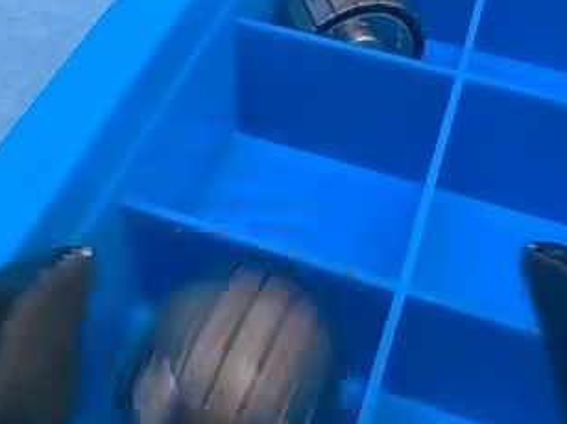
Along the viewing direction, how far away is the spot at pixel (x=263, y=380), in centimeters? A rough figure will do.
12 cm
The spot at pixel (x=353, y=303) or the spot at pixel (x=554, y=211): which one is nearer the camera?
the spot at pixel (x=353, y=303)
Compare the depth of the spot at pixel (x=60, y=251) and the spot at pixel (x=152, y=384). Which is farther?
the spot at pixel (x=152, y=384)
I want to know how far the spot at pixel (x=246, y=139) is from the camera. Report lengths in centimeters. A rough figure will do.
19 cm
